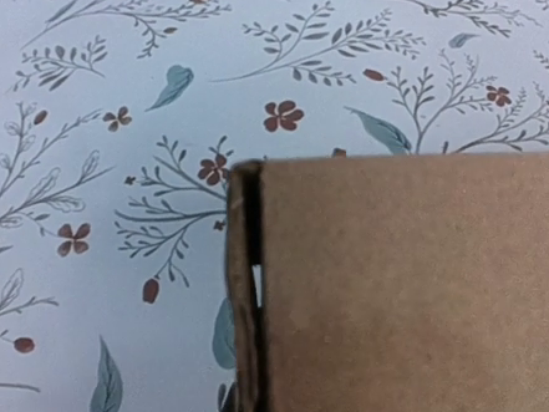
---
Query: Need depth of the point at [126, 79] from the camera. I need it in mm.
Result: 176
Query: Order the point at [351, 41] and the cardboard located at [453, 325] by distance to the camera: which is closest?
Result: cardboard located at [453, 325]
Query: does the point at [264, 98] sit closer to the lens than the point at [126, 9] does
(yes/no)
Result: Yes
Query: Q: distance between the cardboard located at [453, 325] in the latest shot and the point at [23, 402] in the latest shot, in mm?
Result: 134
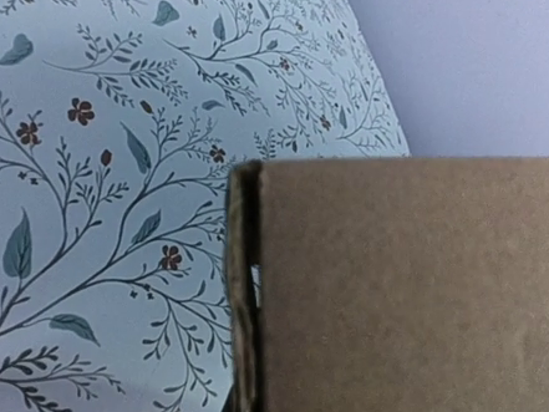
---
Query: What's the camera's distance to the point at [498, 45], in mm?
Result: 587
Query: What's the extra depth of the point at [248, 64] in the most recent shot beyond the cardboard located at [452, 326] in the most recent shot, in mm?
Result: 299
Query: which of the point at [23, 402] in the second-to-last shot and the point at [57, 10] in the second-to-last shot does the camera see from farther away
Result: point at [57, 10] in the second-to-last shot
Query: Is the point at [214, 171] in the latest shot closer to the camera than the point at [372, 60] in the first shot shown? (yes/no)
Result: No
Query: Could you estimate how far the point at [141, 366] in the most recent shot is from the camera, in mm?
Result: 200
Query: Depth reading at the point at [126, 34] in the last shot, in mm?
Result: 251
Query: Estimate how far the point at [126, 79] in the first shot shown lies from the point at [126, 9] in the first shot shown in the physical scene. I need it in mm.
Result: 55
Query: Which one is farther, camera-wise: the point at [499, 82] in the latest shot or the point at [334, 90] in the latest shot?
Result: point at [499, 82] in the latest shot
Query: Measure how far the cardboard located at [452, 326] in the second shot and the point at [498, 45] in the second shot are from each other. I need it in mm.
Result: 687
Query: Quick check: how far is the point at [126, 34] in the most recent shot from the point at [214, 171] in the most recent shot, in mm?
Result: 111
